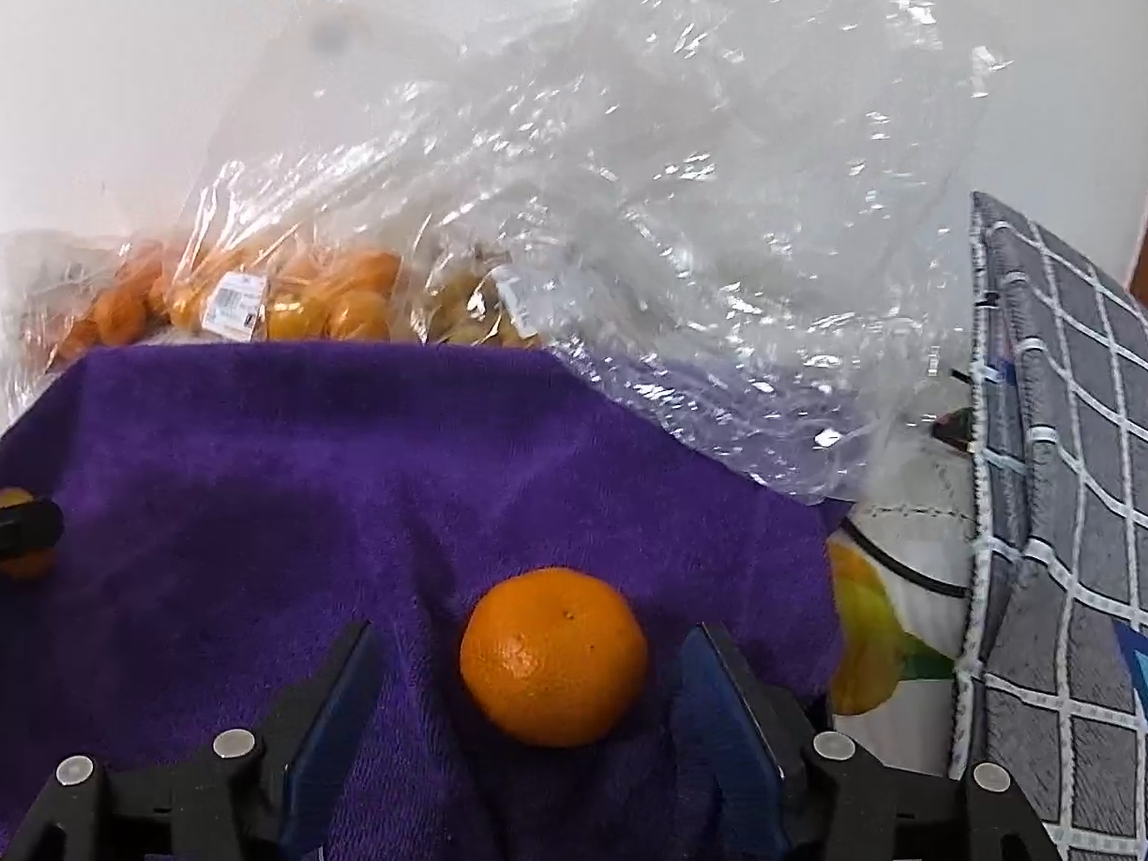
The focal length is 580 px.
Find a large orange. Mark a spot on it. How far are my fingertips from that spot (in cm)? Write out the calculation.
Where the fingertips would meet: at (537, 642), depth: about 12.9 cm
Large orange: at (551, 649), depth: about 11.9 cm
Forward = object depth - fingertip depth = 11.9 - 12.9 = -1.0 cm
Right of the fingertips: about 0.3 cm
Down from the fingertips: about -0.1 cm
Total distance = sqrt(forward^2 + right^2 + down^2) = sqrt((-1.0)^2 + 0.3^2 + (-0.1)^2) = 1.0 cm
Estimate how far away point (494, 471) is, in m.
0.202
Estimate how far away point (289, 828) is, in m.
0.060
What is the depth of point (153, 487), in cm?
20.6
